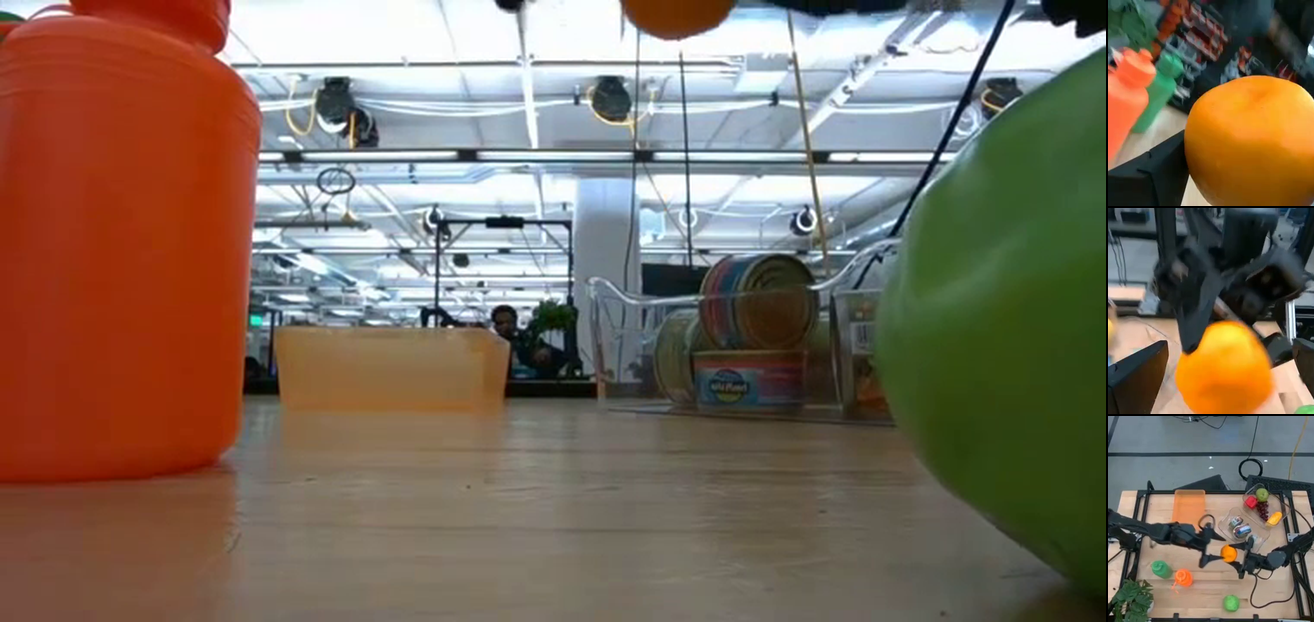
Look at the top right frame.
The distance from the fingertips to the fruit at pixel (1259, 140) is 4 cm.
